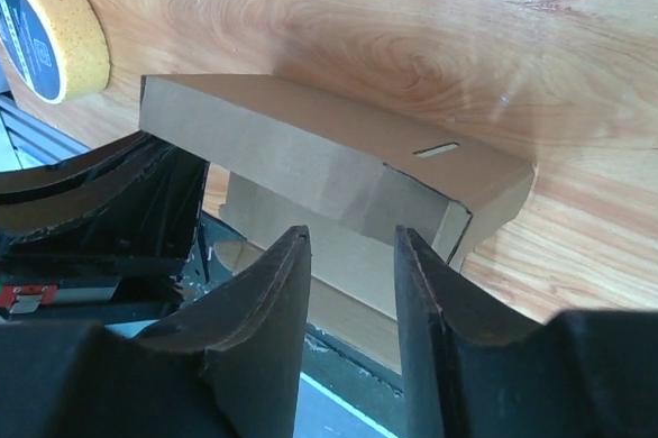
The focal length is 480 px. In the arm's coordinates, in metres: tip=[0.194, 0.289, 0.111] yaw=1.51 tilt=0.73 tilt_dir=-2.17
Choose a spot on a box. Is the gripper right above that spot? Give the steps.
Box: pixel (344, 167)
Spot straight below the gripper: (356, 218)
Gap right in the image: about -0.010 m
Gap up in the image: about 0.013 m
Image right, in the arm's axes = (cos(yaw), sin(yaw)) = (cos(1.51), sin(1.51)) = (0.061, 0.998)
Image up, in the arm's axes = (-sin(yaw), cos(yaw)) = (-0.998, 0.061)
Move = gap right * image right + gap up * image up = -0.010 * (0.061, 0.998) + 0.013 * (-0.998, 0.061) = (-0.014, -0.009) m
Goal = tip + move = (0.194, 0.289) + (-0.014, -0.009) = (0.180, 0.280) m
Distance to move = sqrt((-0.014)^2 + (-0.009)^2) = 0.017 m
Lined up (within 0.02 m)? 0.017 < 0.02, so yes
